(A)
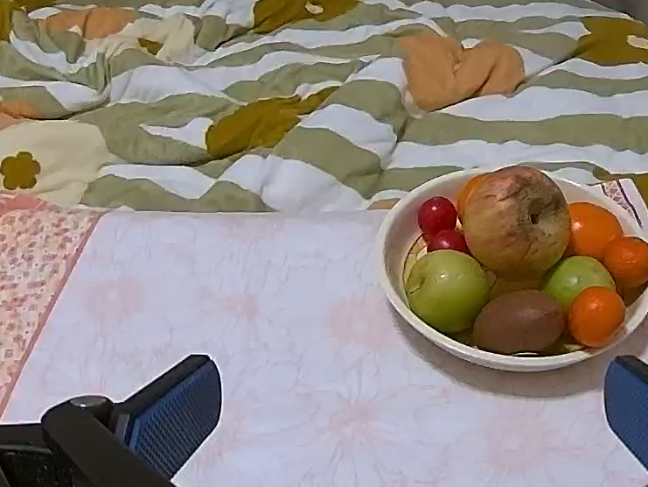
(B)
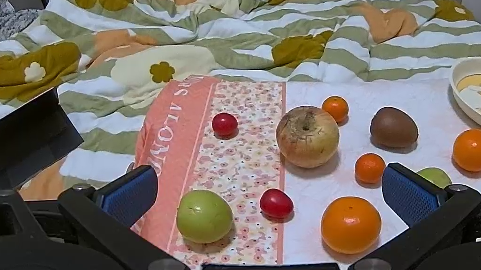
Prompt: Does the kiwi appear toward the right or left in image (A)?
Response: Right.

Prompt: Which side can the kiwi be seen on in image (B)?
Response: Right.

